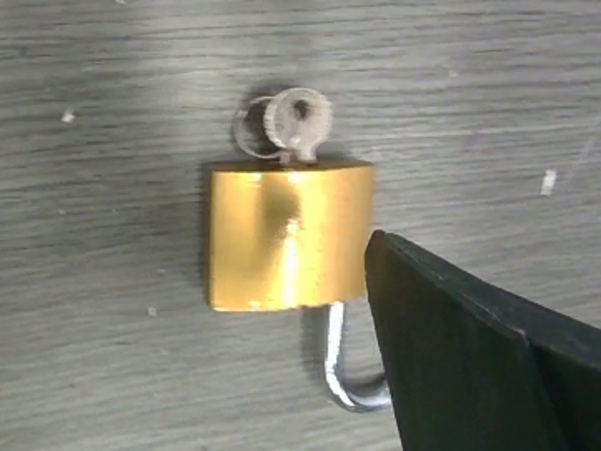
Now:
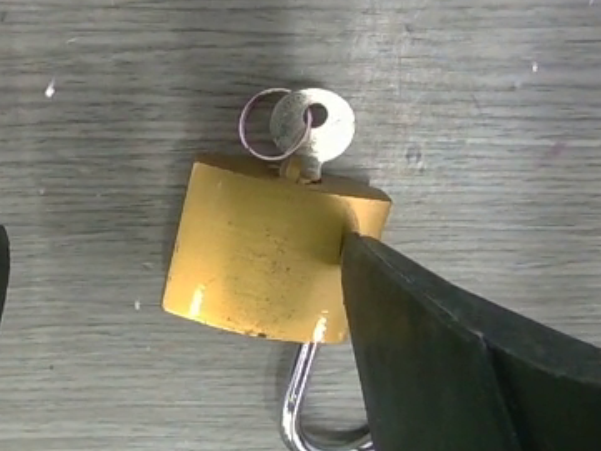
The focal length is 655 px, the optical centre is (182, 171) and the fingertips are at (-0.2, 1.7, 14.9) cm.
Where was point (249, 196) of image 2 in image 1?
[264, 187]
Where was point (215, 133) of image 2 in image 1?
[214, 145]
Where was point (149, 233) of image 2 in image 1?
[159, 242]
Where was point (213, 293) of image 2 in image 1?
[250, 279]
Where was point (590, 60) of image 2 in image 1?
[489, 66]
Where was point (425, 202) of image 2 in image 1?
[385, 189]
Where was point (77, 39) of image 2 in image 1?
[92, 67]
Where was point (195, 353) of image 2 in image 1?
[206, 350]
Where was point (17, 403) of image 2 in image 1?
[38, 429]
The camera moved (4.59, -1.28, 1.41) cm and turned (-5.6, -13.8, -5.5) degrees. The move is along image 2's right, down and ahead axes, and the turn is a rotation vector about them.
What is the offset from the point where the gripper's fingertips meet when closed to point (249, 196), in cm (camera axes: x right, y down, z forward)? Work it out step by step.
In image 1: (264, 187)
Lens distortion: small
With the camera's turn undone = (264, 187) rotated by (5.6, 13.8, 5.5) degrees = (434, 138)
Parallax in x = 434 − 249 = 185 px
Pixels from centre = 434 − 182 = 252 px
Depth = (focal length × move right − pixels from centre × move ahead) / parallax = (655 × 4.59 − 252 × 1.41) / 185 = (3006.45 − 355.32) / 185 = 2651.13 / 185 = 14.3 cm
Right of the camera = (x − centre x) × depth / focal length = (249 − 182) × 14.3 / 655 = 1.5 cm
Down from the camera = (y − centre y) × depth / focal length = (196 − 171) × 14.3 / 655 = 0.5 cm
Offset = (right, down, depth) − fingertips = (1.5, 0.5, 14.3) − (-0.2, 1.7, 14.9) = (1.7, -1.2, -0.6) cm
Between the fingers? maybe
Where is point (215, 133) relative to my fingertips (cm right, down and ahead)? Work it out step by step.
In image 1: (214, 145)
Lens distortion: small
With the camera's turn undone = (214, 145) rotated by (5.6, 13.8, 5.5) degrees = (384, 89)
Parallax in x = 384 − 215 = 169 px
Pixels from centre = 384 − 182 = 202 px
Depth = (focal length × move right − pixels from centre × move ahead) / parallax = (655 × 4.59 − 202 × 1.41) / 169 = (3006.45 − 284.82) / 169 = 2721.63 / 169 = 16.1 cm
Right of the camera = (x − centre x) × depth / focal length = (215 − 182) × 16.1 / 655 = 0.8 cm
Down from the camera = (y − centre y) × depth / focal length = (133 − 171) × 16.1 / 655 = -0.9 cm
Offset = (right, down, depth) − fingertips = (0.8, -0.9, 16.1) − (-0.2, 1.7, 14.9) = (1.0, -2.6, 1.2) cm
Between the fingers? no
